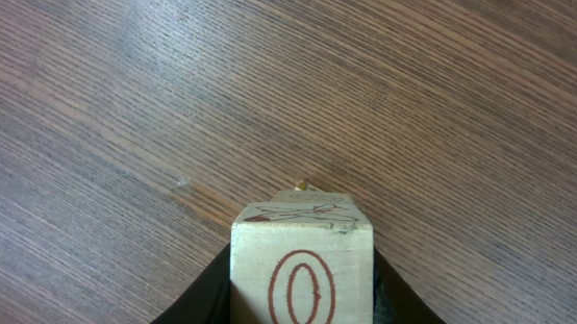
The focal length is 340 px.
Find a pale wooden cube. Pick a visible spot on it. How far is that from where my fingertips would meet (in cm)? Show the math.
Where the fingertips would meet: at (301, 259), depth: about 9.5 cm
Pale wooden cube: at (301, 242), depth: about 7.4 cm
Forward = object depth - fingertip depth = 7.4 - 9.5 = -2.1 cm
Right of the fingertips: about 0.0 cm
Down from the fingertips: about -1.1 cm
Straight-line distance = sqrt(forward^2 + right^2 + down^2) = sqrt((-2.1)^2 + 0.0^2 + (-1.1)^2) = 2.4 cm
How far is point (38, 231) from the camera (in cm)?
17.9
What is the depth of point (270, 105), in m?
0.17
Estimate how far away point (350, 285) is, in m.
0.07
